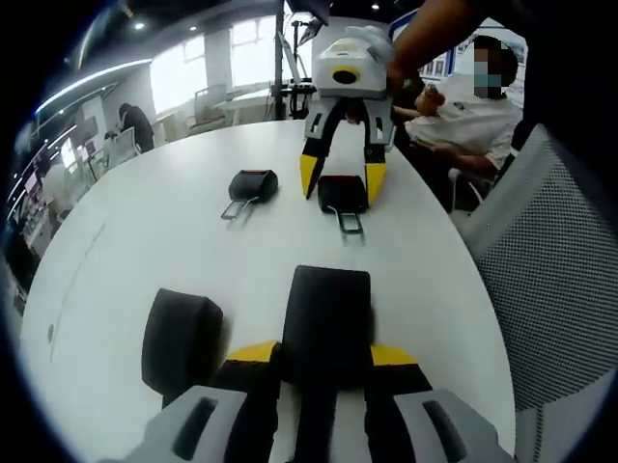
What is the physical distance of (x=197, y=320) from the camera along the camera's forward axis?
0.107m

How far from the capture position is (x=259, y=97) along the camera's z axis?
158.1 centimetres

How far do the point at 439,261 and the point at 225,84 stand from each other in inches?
138.08

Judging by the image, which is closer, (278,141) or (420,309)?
(420,309)

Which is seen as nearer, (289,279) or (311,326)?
(311,326)

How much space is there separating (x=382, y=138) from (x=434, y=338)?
0.198 meters

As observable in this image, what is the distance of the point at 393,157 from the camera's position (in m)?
0.340

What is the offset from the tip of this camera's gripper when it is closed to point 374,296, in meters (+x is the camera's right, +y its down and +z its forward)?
(0.040, -0.023, 0.034)

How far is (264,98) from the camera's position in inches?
62.38

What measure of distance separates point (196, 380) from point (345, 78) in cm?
28.7

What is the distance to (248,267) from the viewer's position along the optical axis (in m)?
0.167

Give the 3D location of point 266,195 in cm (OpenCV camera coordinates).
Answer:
(-5.9, -6.4, 23.0)

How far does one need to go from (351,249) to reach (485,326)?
0.471 feet

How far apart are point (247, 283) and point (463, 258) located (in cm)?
20.8

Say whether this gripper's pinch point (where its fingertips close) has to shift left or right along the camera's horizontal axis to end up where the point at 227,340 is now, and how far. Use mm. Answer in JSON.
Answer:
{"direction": "left", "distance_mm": 66}

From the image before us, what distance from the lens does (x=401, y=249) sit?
0.183 m

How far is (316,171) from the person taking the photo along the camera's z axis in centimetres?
22.3

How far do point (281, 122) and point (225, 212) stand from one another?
0.471 metres

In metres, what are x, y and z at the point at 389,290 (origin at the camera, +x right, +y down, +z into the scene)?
(0.057, 0.032, 0.153)

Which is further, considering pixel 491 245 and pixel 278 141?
pixel 278 141

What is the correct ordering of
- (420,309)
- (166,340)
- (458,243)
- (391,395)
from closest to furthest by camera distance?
(391,395), (166,340), (420,309), (458,243)

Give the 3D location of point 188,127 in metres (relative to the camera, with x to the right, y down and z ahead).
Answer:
(-1.951, -1.851, 2.252)

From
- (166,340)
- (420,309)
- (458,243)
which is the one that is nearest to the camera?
(166,340)

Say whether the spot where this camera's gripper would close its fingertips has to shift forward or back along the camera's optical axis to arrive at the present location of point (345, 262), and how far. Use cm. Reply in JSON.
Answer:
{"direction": "forward", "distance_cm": 5.6}

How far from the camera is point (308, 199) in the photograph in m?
0.236

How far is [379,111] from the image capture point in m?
0.185

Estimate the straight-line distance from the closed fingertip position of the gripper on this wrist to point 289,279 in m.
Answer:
0.063
